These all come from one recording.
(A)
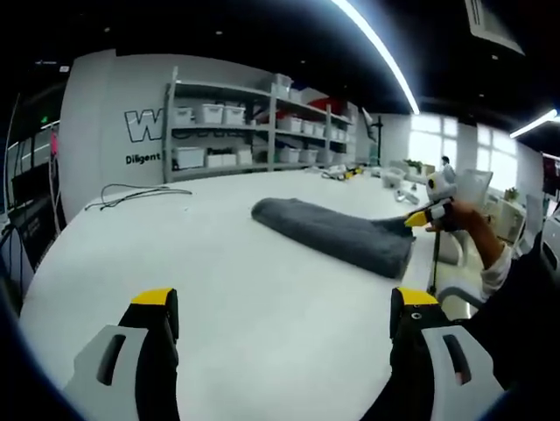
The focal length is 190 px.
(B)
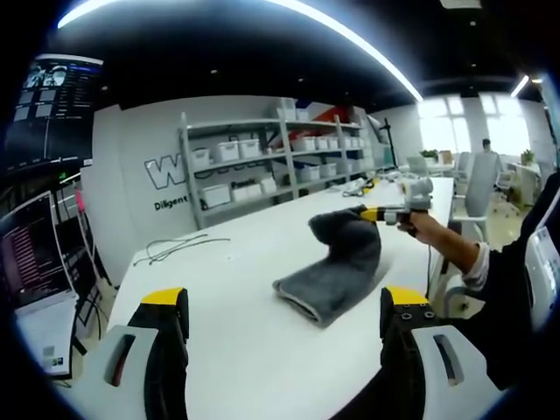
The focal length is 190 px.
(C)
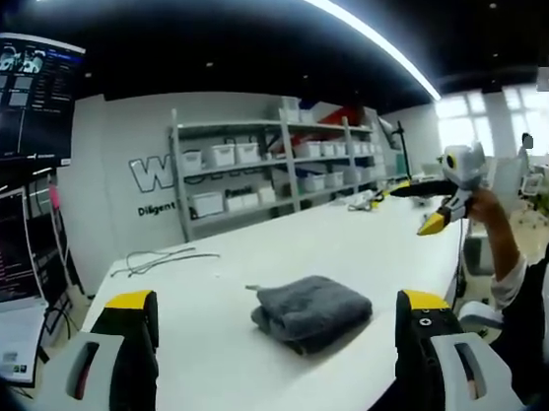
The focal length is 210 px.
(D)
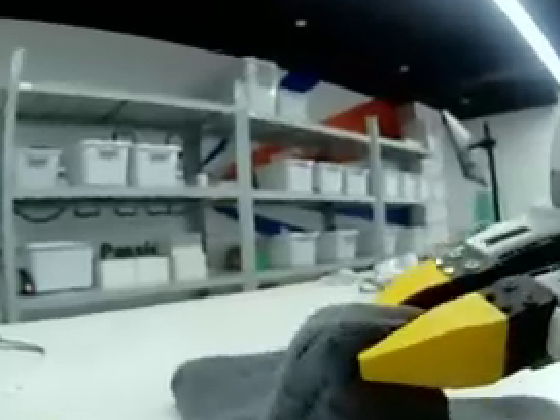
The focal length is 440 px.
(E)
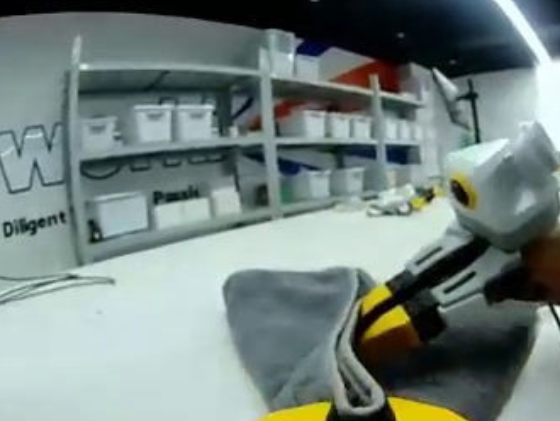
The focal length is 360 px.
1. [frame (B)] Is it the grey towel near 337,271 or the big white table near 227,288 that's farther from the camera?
The big white table is further away.
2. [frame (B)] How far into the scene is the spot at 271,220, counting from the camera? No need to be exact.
Around 106 cm.
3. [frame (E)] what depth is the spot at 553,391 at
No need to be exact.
Depth: 17 cm.
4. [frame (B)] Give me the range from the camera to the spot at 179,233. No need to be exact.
About 248 cm from the camera.
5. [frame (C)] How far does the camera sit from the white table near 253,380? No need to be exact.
About 24 cm.
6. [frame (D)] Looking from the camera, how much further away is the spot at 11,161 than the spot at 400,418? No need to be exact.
Something like 183 cm.
